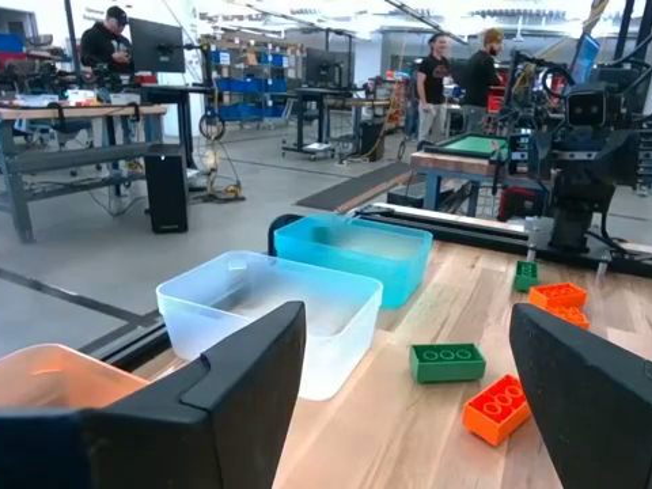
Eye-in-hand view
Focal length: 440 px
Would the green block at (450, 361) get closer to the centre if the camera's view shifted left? No
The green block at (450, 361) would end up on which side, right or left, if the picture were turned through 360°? Right
